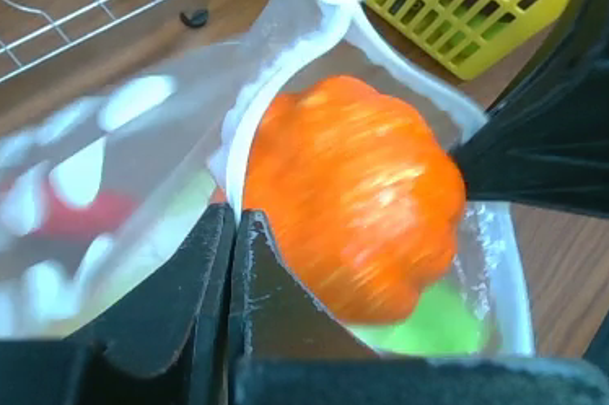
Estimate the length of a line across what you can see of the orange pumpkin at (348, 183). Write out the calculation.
True size ≈ 6.8 cm
Endpoints: (288, 95), (421, 290)
Size in the image = √((421 − 288)² + (290 − 95)²) = 236 px
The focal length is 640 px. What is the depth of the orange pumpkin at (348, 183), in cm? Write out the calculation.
Depth = focal length × true size ÷ size in the image = 640 × 6.8 ÷ 236 = 18.4 cm
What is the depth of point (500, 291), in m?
0.244
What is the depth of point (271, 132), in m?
0.190
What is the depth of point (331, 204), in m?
0.171
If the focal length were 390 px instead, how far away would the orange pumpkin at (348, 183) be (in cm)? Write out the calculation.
Depth = focal length × true size ÷ size in the image = 390 × 6.8 ÷ 236 = 11.2 cm
